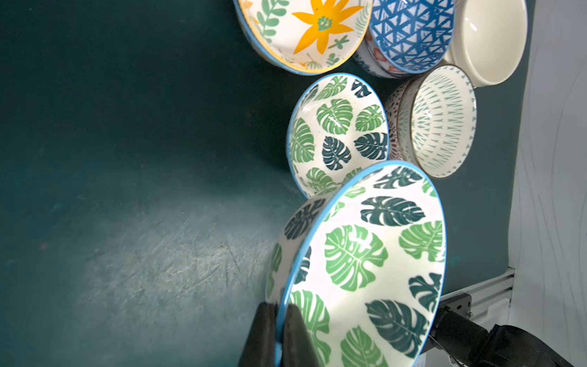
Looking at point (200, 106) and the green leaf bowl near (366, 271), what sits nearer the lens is the green leaf bowl near (366, 271).
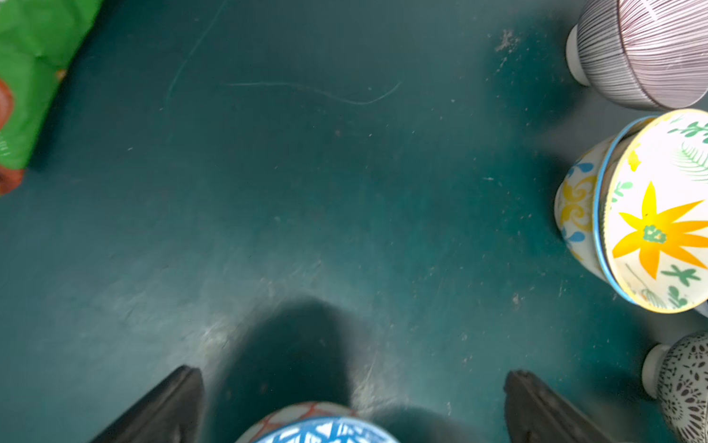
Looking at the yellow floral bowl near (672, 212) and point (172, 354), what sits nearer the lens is point (172, 354).
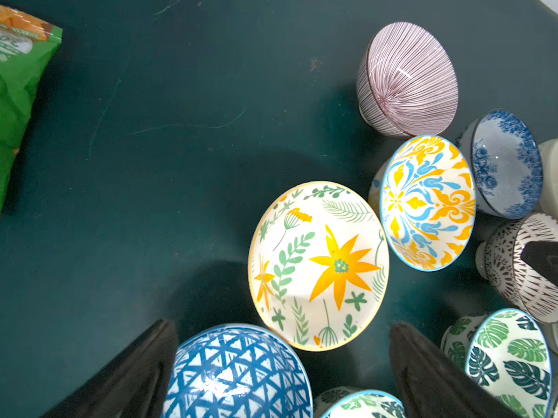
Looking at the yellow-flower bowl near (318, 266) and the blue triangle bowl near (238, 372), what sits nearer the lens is the blue triangle bowl.
